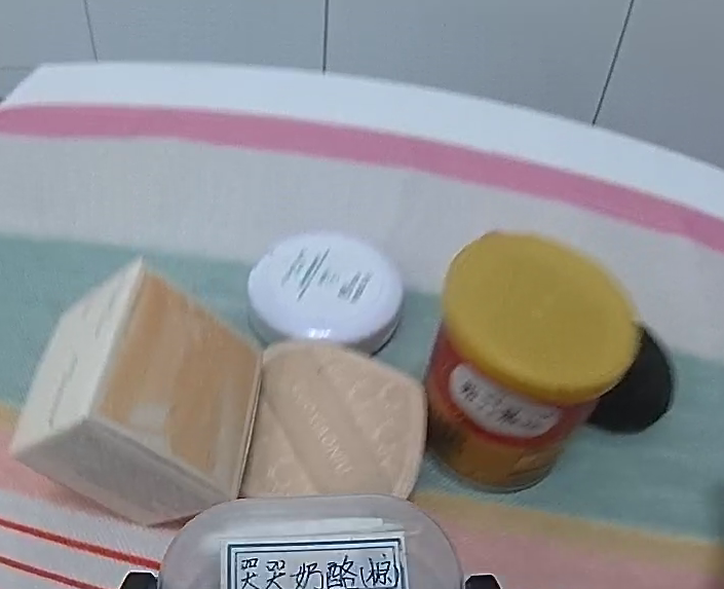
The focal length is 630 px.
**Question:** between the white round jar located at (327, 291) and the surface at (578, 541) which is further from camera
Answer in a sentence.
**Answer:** Comparing the surface at (578, 541) and the white round jar located at (327, 291), the more distant object is the white round jar located at (327, 291).

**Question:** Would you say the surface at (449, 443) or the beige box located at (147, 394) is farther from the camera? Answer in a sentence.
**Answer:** Of the surface at (449, 443) and the beige box located at (147, 394), the more distant from the viewpoint is the surface at (449, 443).

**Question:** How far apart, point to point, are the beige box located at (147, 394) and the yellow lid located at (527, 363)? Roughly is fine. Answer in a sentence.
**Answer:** The beige box located at (147, 394) and the yellow lid located at (527, 363) sit about 94 millimetres from each other.

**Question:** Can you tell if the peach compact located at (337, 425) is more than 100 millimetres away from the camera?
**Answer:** yes

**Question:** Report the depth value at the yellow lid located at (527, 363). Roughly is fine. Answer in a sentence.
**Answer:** As far as I can tell, the yellow lid located at (527, 363) is 155 millimetres from the camera.

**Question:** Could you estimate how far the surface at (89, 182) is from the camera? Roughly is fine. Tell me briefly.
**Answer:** The surface at (89, 182) sits 289 millimetres from the camera.

